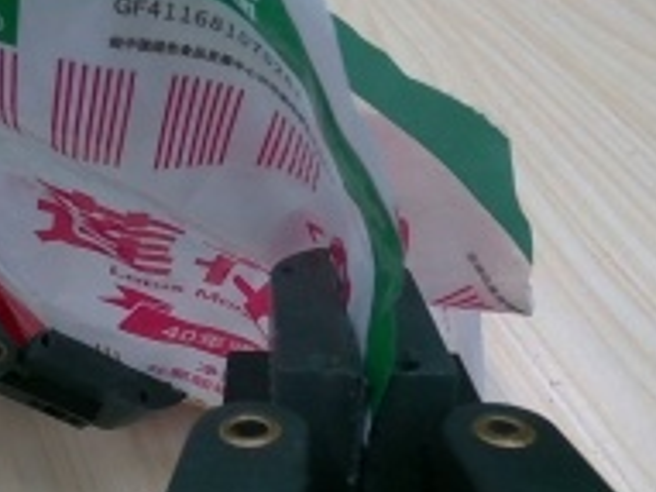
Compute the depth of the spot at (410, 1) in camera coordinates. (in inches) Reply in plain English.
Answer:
The spot at (410, 1) lies at roughly 13.3 inches from the camera.
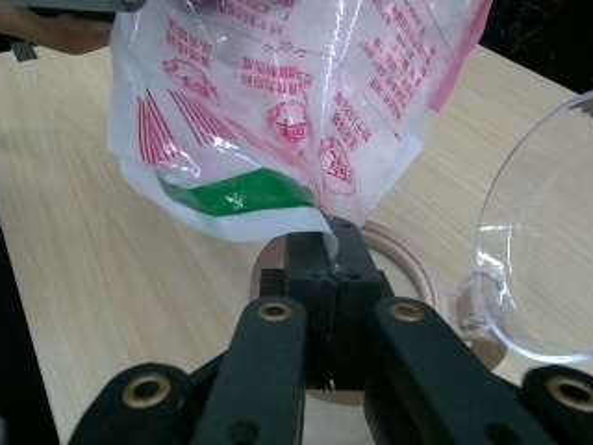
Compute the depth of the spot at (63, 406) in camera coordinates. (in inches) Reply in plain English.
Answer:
The spot at (63, 406) lies at roughly 8.1 inches from the camera.
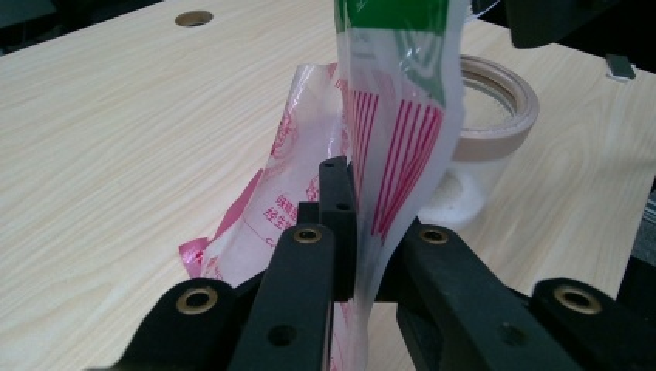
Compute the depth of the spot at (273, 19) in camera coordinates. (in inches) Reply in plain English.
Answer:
The spot at (273, 19) lies at roughly 17.5 inches from the camera.
